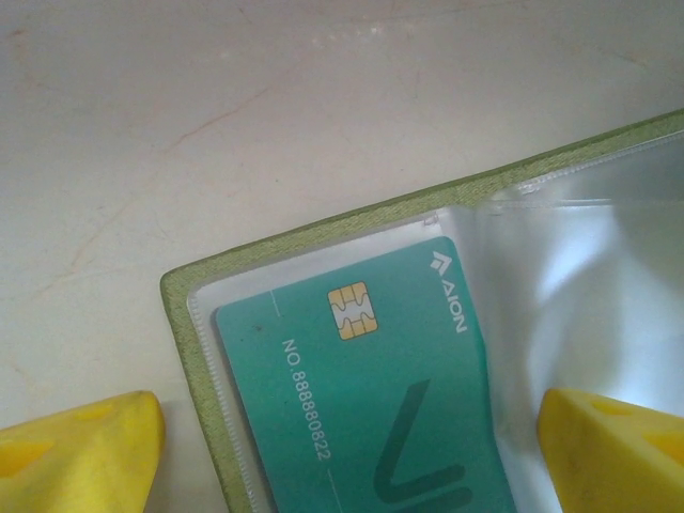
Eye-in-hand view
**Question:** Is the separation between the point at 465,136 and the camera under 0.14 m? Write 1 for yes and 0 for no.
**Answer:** 1

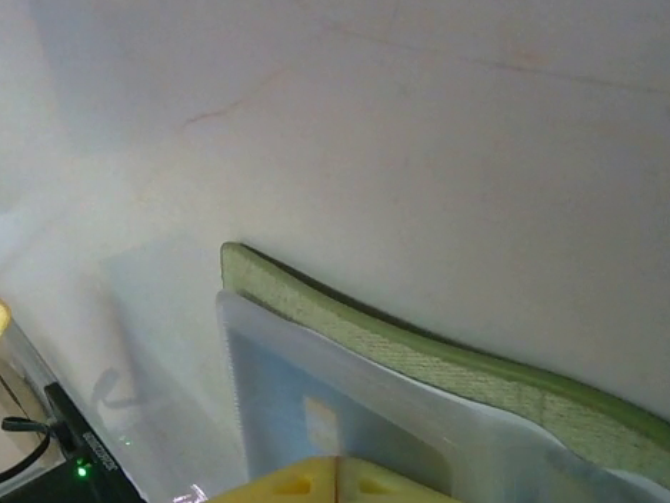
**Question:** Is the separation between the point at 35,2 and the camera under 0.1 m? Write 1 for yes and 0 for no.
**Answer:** 0

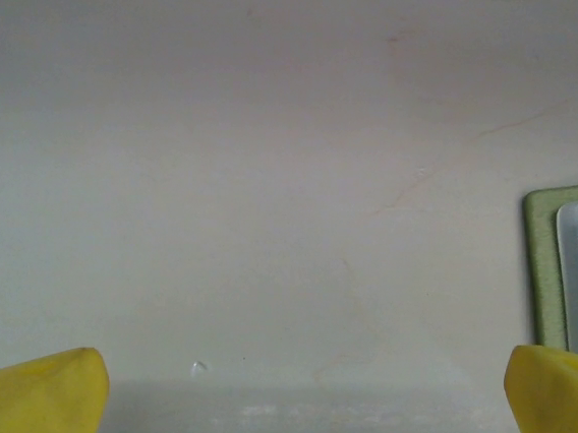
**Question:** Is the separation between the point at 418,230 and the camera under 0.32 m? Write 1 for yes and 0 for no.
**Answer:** 1

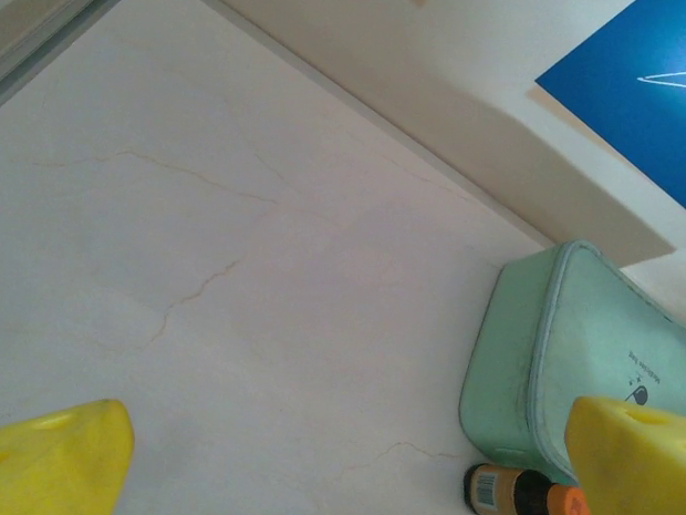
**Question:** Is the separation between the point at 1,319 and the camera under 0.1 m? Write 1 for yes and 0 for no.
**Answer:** 0

